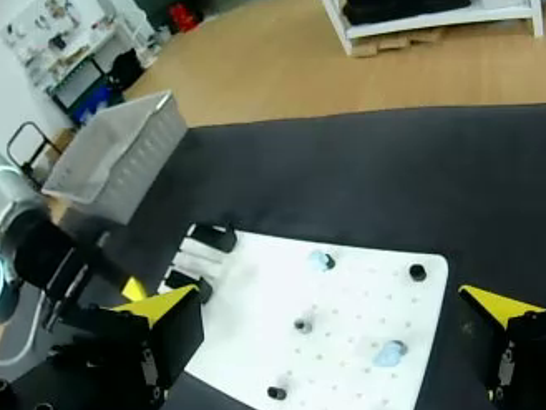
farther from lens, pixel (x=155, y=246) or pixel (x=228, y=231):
pixel (x=155, y=246)
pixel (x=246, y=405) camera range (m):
0.27
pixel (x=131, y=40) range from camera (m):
3.94
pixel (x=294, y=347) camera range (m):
0.27
